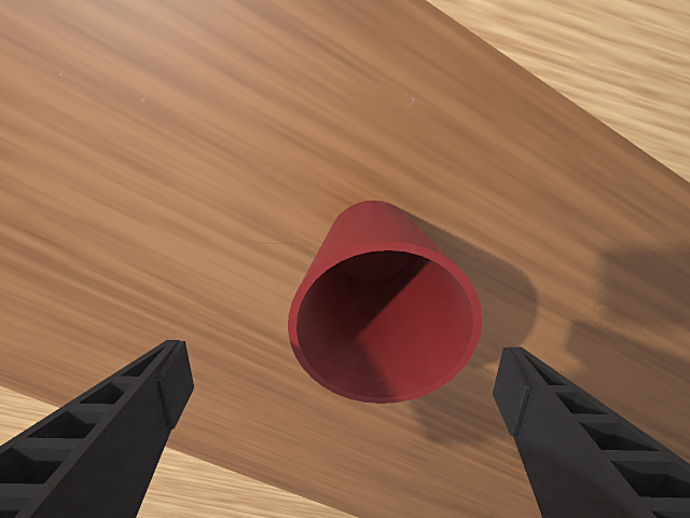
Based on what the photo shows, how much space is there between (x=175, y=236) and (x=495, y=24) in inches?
7.15

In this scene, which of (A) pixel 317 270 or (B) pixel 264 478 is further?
(B) pixel 264 478

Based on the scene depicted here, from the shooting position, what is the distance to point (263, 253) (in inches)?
8.29

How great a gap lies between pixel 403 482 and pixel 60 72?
1.048 ft

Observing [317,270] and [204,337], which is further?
[204,337]

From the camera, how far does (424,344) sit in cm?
16.2

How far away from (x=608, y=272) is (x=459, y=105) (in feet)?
0.408

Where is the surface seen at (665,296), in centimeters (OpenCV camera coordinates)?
(17.9, 2.1, 21.9)

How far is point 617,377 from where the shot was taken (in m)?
0.243

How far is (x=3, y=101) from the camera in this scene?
180mm

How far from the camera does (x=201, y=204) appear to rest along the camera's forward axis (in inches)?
7.86

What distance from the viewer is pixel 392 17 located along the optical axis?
164mm

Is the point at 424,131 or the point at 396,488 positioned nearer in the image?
the point at 424,131

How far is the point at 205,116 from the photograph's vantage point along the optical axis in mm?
182

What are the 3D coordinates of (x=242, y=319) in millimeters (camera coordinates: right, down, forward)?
(-60, 36, 229)

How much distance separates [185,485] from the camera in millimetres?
294

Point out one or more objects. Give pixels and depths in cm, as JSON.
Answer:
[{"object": "cup", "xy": [383, 310], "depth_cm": 19.1}]
